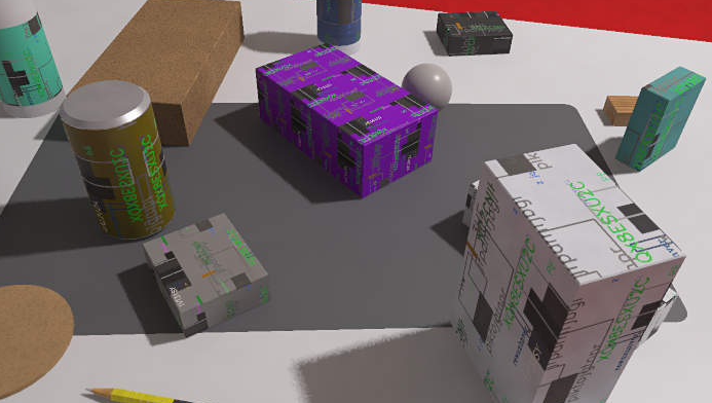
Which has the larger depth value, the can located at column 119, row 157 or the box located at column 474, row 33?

box

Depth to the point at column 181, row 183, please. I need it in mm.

594

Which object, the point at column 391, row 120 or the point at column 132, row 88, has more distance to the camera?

point at column 391, row 120

